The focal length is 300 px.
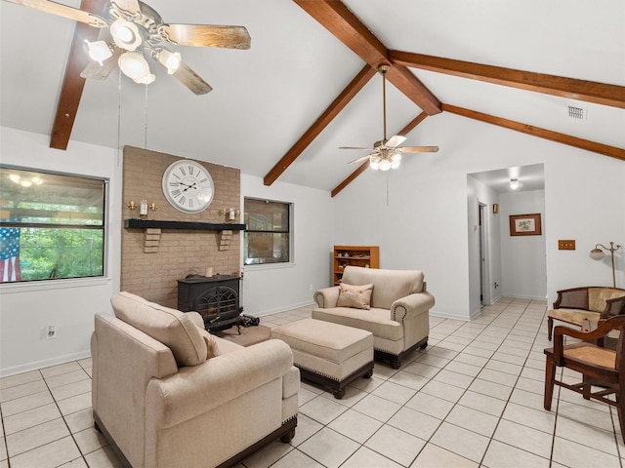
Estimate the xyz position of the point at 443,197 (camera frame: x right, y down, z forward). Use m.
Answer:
(2.39, -0.67, 5.41)

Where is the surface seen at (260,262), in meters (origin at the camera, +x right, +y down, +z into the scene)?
(-1.01, 0.56, 5.73)

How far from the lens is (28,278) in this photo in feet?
10.9

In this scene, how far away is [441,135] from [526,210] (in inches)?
126

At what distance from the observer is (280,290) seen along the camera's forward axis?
19.4ft

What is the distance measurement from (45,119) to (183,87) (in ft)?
4.79

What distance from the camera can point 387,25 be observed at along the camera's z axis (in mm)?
3002

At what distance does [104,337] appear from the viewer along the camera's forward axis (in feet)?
6.63

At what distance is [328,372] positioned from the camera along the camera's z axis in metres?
2.64

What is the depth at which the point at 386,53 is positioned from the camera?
353 cm

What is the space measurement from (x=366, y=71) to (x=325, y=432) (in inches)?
163

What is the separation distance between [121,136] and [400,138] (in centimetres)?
340

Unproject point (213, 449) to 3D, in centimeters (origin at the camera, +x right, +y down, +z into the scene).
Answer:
(-53, 117, 161)

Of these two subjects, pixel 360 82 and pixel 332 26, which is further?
pixel 360 82

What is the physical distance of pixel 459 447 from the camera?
2006 mm

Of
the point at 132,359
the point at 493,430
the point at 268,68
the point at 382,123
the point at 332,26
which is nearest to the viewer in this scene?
the point at 132,359

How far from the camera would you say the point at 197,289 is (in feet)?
13.3

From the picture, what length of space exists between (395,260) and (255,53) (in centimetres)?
443

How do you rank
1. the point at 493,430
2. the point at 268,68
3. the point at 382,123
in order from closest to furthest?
the point at 493,430 < the point at 268,68 < the point at 382,123

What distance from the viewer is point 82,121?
334cm

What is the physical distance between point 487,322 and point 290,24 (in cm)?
523

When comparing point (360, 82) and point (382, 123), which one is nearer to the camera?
point (360, 82)

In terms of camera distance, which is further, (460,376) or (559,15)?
(460,376)
